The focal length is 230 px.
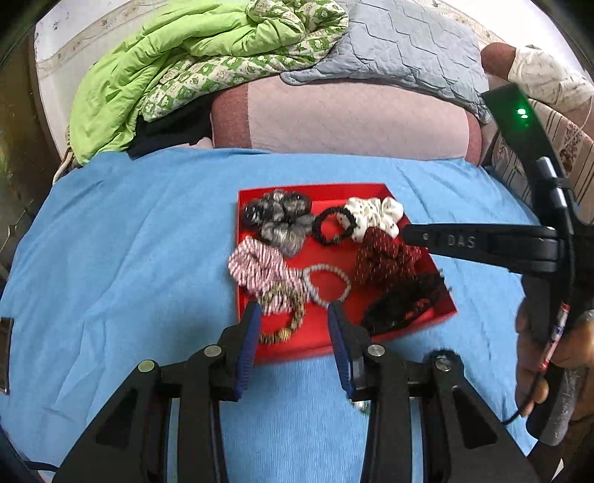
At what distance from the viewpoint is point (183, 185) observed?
384mm

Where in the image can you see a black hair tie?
[332, 227]

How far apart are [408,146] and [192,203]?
533mm

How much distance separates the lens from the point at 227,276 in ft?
0.87

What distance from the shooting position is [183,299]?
240 millimetres

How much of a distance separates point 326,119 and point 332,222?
0.952ft

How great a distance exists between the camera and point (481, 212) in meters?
0.37

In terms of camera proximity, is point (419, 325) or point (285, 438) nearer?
point (285, 438)

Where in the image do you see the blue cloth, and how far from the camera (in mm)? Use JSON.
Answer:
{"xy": [130, 242], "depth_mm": 288}

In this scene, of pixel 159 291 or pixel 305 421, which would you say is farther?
pixel 159 291

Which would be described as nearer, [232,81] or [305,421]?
[305,421]

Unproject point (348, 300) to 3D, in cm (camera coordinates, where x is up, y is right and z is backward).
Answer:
(-5.9, 6.1, -25.1)

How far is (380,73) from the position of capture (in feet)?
1.29

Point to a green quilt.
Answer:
[167,63]

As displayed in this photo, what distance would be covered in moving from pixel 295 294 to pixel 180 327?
133 mm

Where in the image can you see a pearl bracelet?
(327, 284)

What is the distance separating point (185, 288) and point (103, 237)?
0.693 ft

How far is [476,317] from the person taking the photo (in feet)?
0.76

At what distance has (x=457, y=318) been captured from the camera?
232 mm

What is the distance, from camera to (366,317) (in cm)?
21.0

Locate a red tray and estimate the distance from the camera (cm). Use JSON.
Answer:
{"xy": [438, 310], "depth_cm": 23.3}

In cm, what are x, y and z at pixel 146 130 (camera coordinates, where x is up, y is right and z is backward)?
(31.0, -39.2, -44.9)

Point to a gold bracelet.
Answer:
[286, 320]
